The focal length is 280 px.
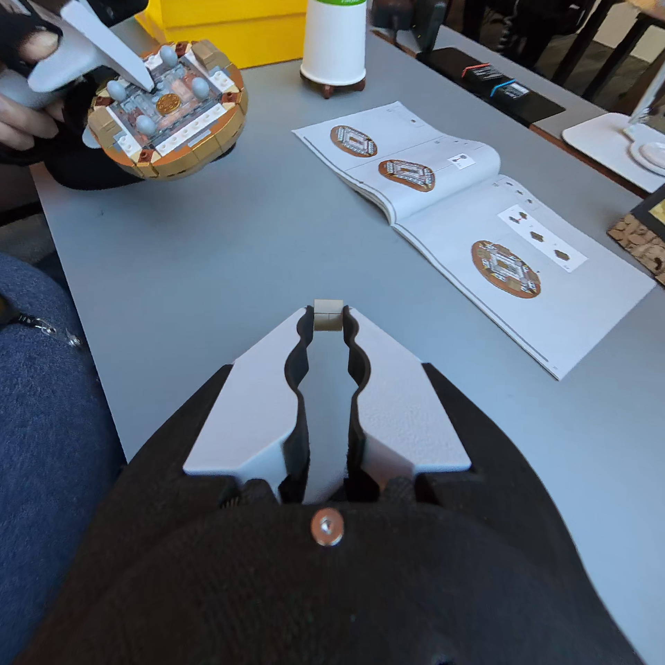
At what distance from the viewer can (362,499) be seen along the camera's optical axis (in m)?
0.160

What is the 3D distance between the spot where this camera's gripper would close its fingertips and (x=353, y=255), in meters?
0.123

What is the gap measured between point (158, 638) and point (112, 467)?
19.7 cm

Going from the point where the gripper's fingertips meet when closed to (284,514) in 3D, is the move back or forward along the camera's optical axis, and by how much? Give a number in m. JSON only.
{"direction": "back", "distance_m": 0.101}

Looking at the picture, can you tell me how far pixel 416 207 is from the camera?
11.30 inches

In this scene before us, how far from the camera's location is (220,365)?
0.199 metres

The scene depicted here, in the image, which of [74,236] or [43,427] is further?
[74,236]

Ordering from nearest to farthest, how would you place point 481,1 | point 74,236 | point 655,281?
1. point 74,236
2. point 655,281
3. point 481,1

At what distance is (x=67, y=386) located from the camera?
0.570ft

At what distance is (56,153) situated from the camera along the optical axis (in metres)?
0.250

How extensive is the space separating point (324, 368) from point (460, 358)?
0.347 ft

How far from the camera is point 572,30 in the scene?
53.54 inches

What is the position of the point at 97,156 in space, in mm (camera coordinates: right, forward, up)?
(-218, 259, 163)

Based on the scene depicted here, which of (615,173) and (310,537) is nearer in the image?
(310,537)

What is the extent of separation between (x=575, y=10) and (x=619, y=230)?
187.0 centimetres

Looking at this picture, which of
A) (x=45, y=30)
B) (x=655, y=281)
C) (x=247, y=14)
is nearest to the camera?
(x=45, y=30)

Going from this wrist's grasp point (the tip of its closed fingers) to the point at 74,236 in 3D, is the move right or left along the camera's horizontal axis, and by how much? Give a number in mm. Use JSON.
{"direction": "left", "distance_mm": 221}

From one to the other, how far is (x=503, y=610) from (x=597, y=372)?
25.6 cm

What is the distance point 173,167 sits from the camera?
17.0 cm

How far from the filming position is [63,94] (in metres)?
0.213

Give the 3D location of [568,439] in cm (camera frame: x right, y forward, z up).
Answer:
(16.3, 19.3, -7.4)

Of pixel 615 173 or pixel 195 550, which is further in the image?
pixel 615 173

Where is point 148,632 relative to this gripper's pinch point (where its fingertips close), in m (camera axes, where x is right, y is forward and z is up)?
(-0.024, -0.114, -0.055)

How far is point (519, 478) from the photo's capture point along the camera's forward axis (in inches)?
2.42

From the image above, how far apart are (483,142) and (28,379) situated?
51.3cm

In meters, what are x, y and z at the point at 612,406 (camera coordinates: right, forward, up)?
(0.207, 0.207, -0.055)

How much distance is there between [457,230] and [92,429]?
1.122 ft
